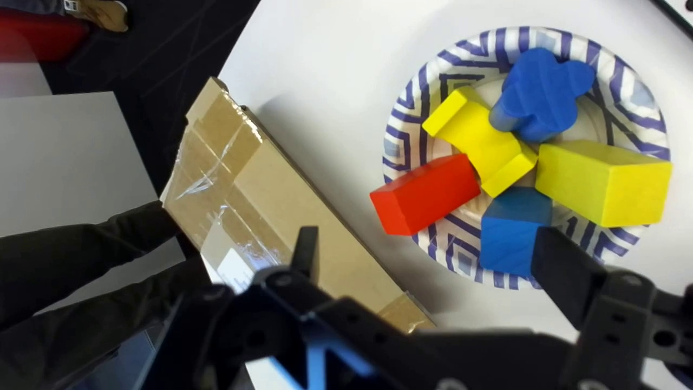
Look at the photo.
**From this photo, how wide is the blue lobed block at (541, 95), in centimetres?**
Approximately 3.7 cm.

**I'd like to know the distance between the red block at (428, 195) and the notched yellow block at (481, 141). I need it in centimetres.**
4.3 cm or so.

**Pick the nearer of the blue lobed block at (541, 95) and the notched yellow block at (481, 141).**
The blue lobed block is closest.

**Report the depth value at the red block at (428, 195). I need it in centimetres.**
23.0 cm, roughly.

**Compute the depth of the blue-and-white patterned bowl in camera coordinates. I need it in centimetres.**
It's roughly 24.8 cm from the lens.

